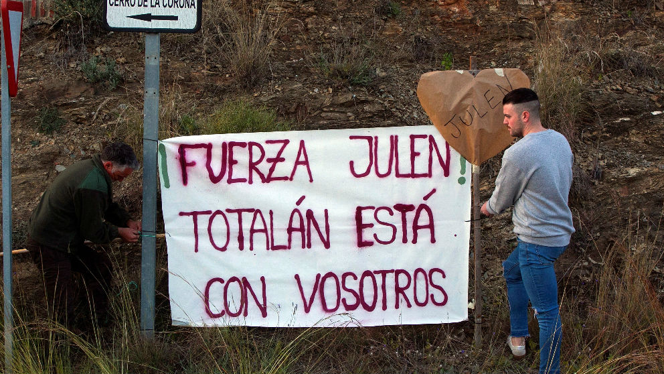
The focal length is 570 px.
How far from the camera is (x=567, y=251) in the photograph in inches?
199

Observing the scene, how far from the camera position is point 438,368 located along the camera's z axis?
4.13 metres

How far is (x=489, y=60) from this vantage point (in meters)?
7.16

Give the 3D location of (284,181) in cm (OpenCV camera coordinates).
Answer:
(-36, -4, 434)

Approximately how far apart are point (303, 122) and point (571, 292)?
3.04m

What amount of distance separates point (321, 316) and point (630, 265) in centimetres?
247

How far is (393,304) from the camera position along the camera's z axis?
4.32m

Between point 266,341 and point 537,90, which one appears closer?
point 266,341

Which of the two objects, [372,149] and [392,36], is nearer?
[372,149]

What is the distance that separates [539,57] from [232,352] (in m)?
4.69

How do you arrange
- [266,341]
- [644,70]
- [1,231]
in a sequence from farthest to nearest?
[644,70], [1,231], [266,341]

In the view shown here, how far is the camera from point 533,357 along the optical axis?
422 centimetres

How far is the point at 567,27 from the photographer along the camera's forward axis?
729 centimetres

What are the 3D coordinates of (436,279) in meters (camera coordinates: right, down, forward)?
(0.79, 0.70, 4.29)

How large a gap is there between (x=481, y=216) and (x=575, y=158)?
1.39 meters

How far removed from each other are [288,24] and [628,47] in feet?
13.7

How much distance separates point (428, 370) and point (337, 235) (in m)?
1.18

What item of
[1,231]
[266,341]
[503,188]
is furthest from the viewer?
[1,231]

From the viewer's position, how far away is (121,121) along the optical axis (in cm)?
593

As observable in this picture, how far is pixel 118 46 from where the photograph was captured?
22.6 ft

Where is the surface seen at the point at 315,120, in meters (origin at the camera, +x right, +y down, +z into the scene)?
(-0.17, -0.70, 6.07)

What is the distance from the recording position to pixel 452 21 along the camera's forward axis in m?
7.52

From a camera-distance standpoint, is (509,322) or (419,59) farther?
(419,59)
